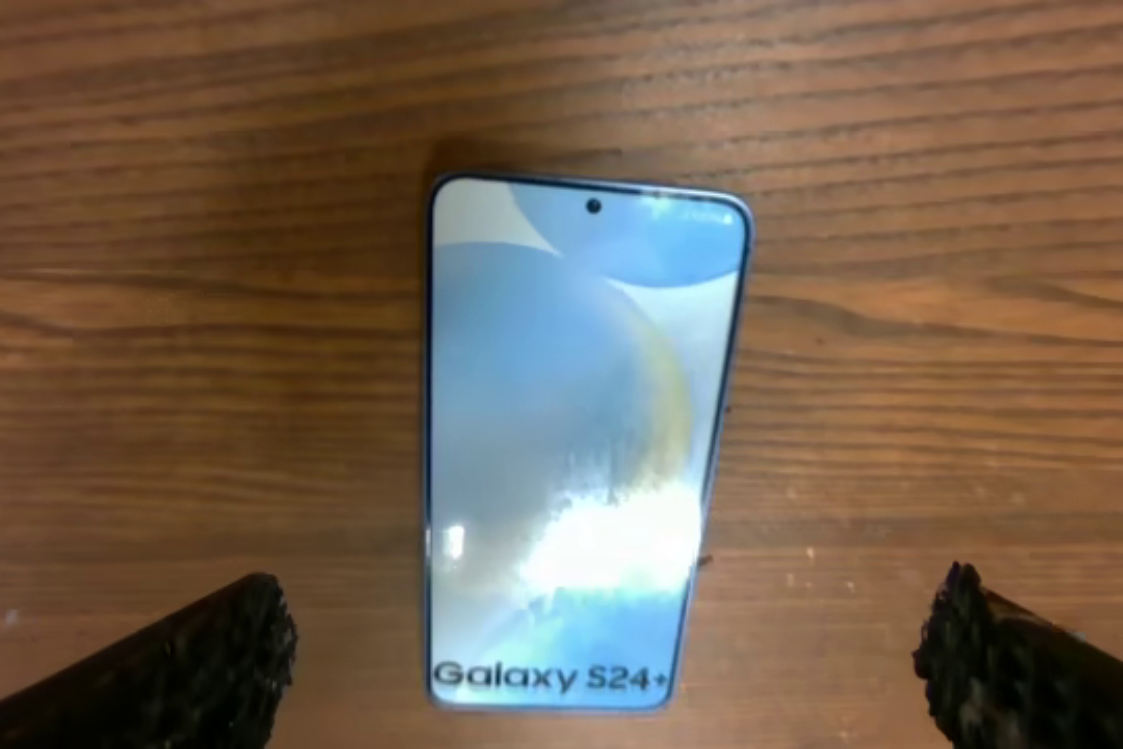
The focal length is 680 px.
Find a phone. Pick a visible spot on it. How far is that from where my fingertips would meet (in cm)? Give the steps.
Where the fingertips would meet: pixel (614, 615), depth ≈ 9.5 cm
Phone: pixel (585, 271), depth ≈ 15.4 cm
Ahead = object depth - fingertip depth = 15.4 - 9.5 = 5.9 cm
Right of the fingertips ≈ -0.7 cm
Down from the fingertips ≈ -5.7 cm
Distance = √(ahead² + right² + down²) = √(5.9² + (-0.7)² + (-5.7)²) = 8.2 cm
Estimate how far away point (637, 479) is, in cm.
17.4
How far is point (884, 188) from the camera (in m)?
0.16
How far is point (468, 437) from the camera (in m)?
0.17
